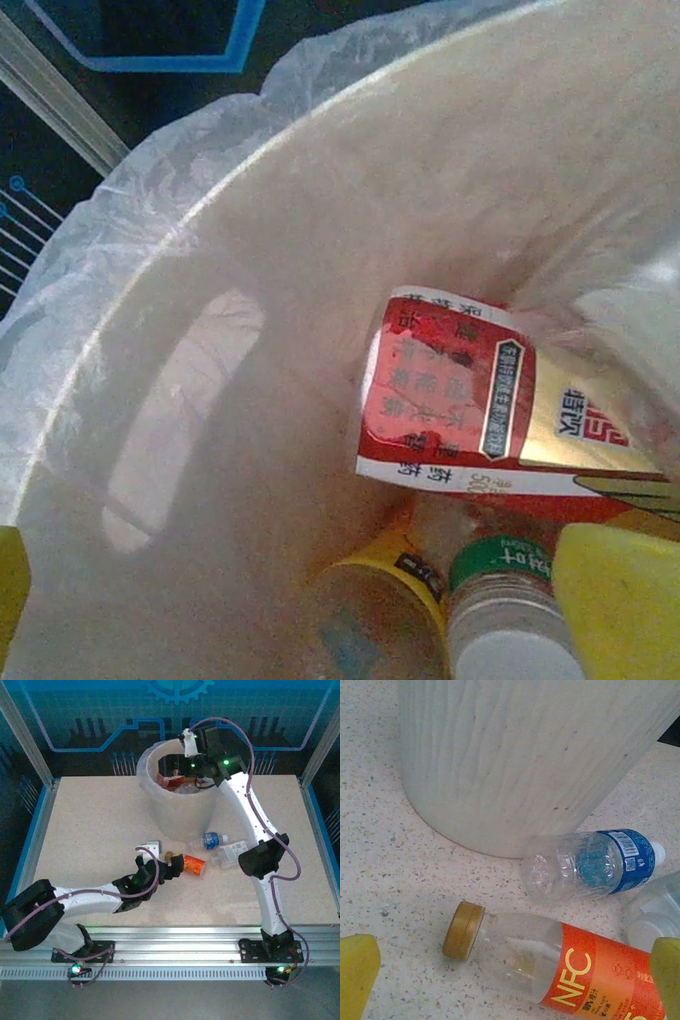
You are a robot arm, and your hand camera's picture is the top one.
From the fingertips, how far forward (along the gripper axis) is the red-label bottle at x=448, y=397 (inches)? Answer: Around 2.8in.
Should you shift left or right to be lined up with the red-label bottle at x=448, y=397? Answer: Right.
